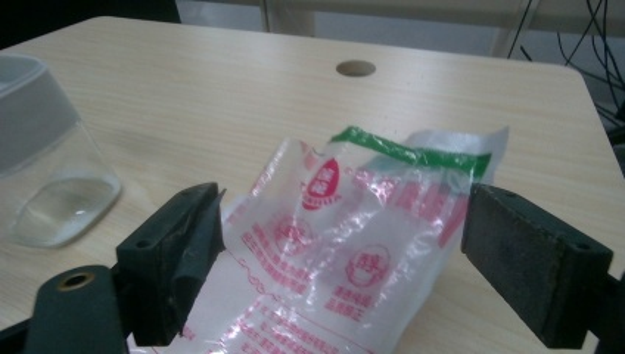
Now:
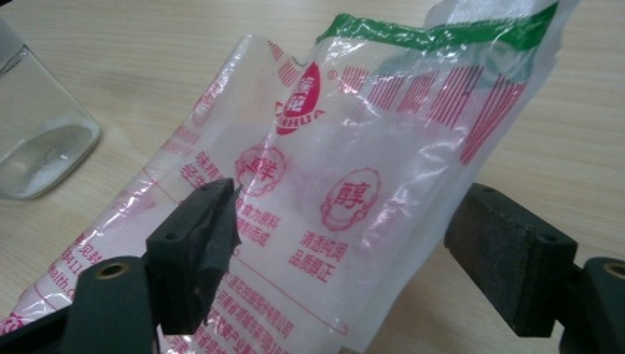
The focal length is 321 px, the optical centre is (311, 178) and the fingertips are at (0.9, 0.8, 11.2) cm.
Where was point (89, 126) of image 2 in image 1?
[110, 181]
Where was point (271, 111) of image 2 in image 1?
[298, 189]
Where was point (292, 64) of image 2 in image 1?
[312, 153]
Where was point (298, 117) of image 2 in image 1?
[321, 198]
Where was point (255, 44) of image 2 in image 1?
[291, 144]
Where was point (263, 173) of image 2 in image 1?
[293, 238]
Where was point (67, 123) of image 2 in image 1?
[83, 175]
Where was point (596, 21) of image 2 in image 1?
[532, 132]
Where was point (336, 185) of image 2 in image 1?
[356, 254]
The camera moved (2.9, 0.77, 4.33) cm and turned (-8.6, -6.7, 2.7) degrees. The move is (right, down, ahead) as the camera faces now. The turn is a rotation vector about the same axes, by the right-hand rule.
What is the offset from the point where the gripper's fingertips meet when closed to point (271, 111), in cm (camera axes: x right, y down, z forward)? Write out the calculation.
In image 1: (298, 189)
Lens distortion: small
Without the rotation = (298, 189) rotated by (8.6, 6.7, -2.7) degrees = (335, 140)
Parallax in x = 335 − 271 = 64 px
Pixels from centre = 335 − 311 = 24 px
Depth = (focal length × move right − pixels from centre × move ahead) / parallax = (321 × 2.9 − 24 × 4.33) / 64 = (930.9 − 103.92) / 64 = 826.98 / 64 = 12.9 cm
Right of the camera = (x − centre x) × depth / focal length = (271 − 311) × 12.9 / 321 = -1.6 cm
Down from the camera = (y − centre y) × depth / focal length = (111 − 178) × 12.9 / 321 = -2.7 cm
From the fingertips = (right, down, depth) − fingertips = (-1.6, -2.7, 12.9) − (0.9, 0.8, 11.2) = (-2.5, -3.5, 1.7) cm
Between the fingers? no
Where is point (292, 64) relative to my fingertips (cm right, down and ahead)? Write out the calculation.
In image 1: (312, 153)
Lens distortion: small
Without the rotation = (312, 153) rotated by (8.6, 6.7, -2.7) degrees = (348, 102)
Parallax in x = 348 − 292 = 56 px
Pixels from centre = 348 − 311 = 37 px
Depth = (focal length × move right − pixels from centre × move ahead) / parallax = (321 × 2.9 − 37 × 4.33) / 56 = (930.9 − 160.21) / 56 = 770.69 / 56 = 13.8 cm
Right of the camera = (x − centre x) × depth / focal length = (292 − 311) × 13.8 / 321 = -0.8 cm
Down from the camera = (y − centre y) × depth / focal length = (64 − 178) × 13.8 / 321 = -4.9 cm
From the fingertips = (right, down, depth) − fingertips = (-0.8, -4.9, 13.8) − (0.9, 0.8, 11.2) = (-1.7, -5.7, 2.6) cm
Between the fingers? no
